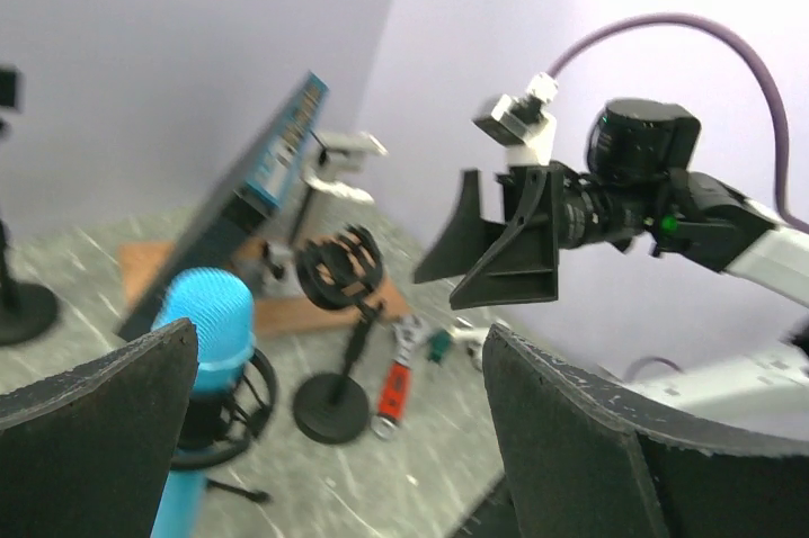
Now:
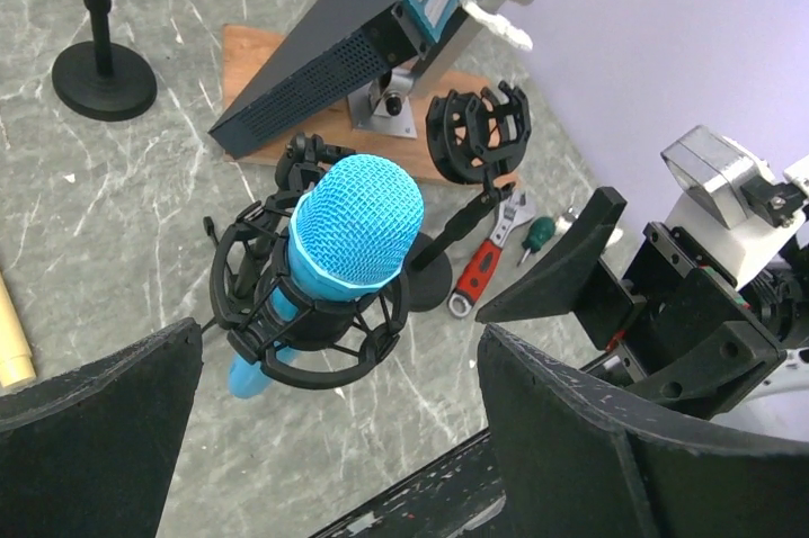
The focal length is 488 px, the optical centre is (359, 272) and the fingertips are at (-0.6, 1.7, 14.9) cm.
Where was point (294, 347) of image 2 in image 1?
[185, 449]
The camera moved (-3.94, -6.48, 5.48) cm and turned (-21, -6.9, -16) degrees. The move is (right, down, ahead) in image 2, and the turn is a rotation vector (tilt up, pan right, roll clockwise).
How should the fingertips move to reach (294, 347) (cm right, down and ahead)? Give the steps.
In image 1: (185, 449)
Lens distortion: small
With the camera's turn undone = (185, 449) rotated by (21, 6.9, 16) degrees = (240, 220)
Shift in y = 220 - 347 = -127 px
Pixels from centre = 220 - 272 = -52 px
Depth = (focal length · move down - pixels from centre · move ahead) / shift = (488 · (-6.48) - (-52) · 5.48) / (-127) = (-3162.24 - (-284.96)) / (-127) = -2877.28 / (-127) = 22.7 cm
Right of the camera = (x - centre x) · depth / focal length = (294 - 359) · 22.7 / 488 = -3.0 cm
Down from the camera = (y - centre y) · depth / focal length = (347 - 272) · 22.7 / 488 = 3.5 cm
From the fingertips = (right, down, depth) - fingertips = (-3.0, 3.5, 22.7) - (-0.6, 1.7, 14.9) = (-2.4, 1.8, 7.8) cm
If I closed now, would that point be between the fingertips? no
